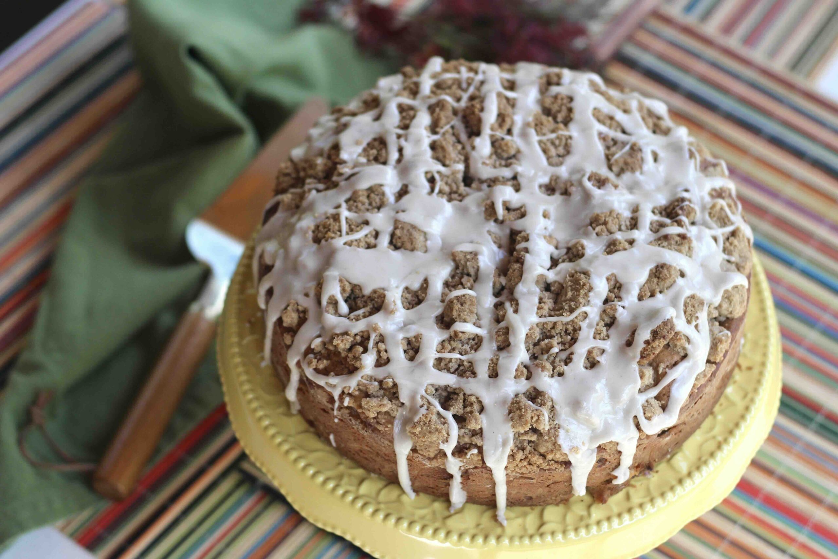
The vector from the cake server located at (204, 312) to the wooden handle of cake server located at (153, 406) has a length of 0.056m.
In this image, the depth of the cake server located at (204, 312) is roughly 0.644m.
Comparing the spot at pixel (668, 344) with the spot at pixel (57, 448), the nearer to the camera is the spot at pixel (668, 344).
As far as I can tell, the wooden handle of cake server located at (153, 406) is 0.622m from the camera.
From the viewpoint of this photo, the spot at pixel (709, 72) is 0.728m away.
As far as I can tell, the spot at pixel (508, 33) is 0.704m from the camera.
